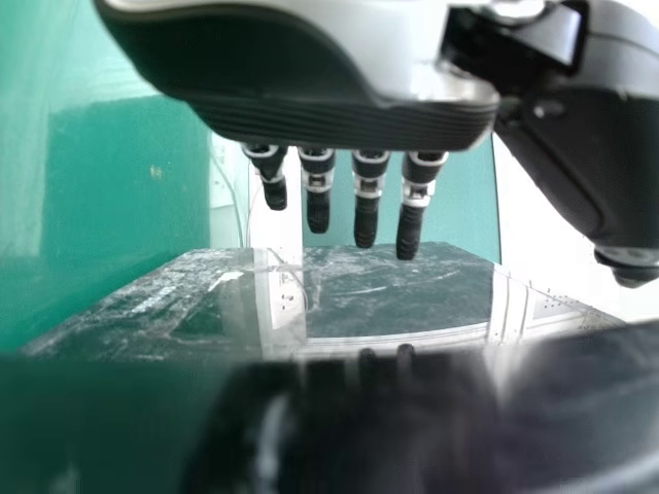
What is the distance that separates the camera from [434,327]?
0.175 meters

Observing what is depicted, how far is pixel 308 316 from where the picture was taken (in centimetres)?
18.9

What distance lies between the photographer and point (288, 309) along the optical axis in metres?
0.199

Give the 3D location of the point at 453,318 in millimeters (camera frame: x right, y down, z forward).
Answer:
(54, 39, 185)

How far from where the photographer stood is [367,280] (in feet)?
0.838

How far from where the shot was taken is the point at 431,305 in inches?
8.07

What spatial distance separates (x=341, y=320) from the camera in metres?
0.184

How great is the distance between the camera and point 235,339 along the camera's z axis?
0.511 ft

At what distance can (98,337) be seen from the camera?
145mm

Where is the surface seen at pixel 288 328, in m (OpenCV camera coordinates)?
(-0.022, 0.040, 0.172)

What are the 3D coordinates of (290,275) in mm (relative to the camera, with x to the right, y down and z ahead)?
(-32, 25, 267)

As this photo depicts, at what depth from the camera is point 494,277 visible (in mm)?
257
